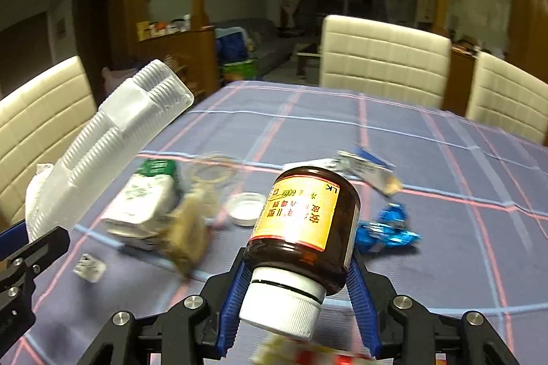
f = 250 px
**Does moving the blue foil wrapper a short way to the right in the image take it farther from the brown medicine bottle at (299, 247)?**
yes

**If the brown medicine bottle at (299, 247) and the blue foil wrapper exchange spots in this image, where does the blue foil wrapper sit relative to the brown medicine bottle at (299, 247), left or right?**
left

**If someone denied that the blue foil wrapper is farther from the camera than the brown medicine bottle at (299, 247), would they be right or wrong?**
wrong

**Would the lens need a longer focus distance for the blue foil wrapper than for the brown medicine bottle at (299, 247)?**
yes

